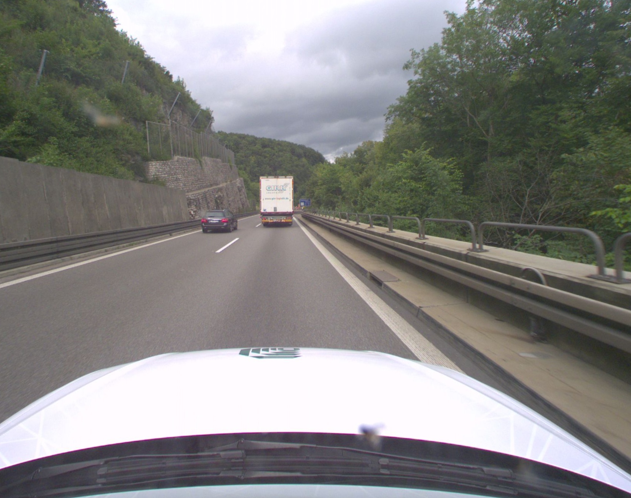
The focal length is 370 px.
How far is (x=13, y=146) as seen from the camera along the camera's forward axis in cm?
1460

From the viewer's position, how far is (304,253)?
40.0 ft

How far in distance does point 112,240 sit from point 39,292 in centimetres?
797

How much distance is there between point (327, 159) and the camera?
165ft

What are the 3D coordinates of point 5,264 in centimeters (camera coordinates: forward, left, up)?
(816, 755, -40)

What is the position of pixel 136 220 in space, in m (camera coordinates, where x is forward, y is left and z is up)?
(17.51, 9.03, 1.39)

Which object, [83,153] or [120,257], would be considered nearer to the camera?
[120,257]

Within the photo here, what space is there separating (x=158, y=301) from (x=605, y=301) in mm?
5515

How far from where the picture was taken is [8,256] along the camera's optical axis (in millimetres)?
8491

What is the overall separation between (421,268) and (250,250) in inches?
288

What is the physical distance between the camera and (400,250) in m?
7.95

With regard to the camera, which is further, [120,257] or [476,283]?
[120,257]

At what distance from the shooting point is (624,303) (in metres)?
3.14

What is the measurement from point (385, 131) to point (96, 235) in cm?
5028

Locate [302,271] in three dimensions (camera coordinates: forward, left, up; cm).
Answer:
(880, 36, -50)

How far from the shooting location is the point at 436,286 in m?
6.55

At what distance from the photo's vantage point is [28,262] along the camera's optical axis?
8952mm

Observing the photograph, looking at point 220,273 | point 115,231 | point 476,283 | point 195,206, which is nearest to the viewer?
point 476,283

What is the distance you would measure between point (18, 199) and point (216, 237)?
10184 mm

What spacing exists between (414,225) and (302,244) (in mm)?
13473

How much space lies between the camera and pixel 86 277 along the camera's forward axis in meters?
7.99

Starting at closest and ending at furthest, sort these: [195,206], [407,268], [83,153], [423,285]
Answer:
[423,285] < [407,268] < [83,153] < [195,206]

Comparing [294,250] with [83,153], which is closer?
[294,250]
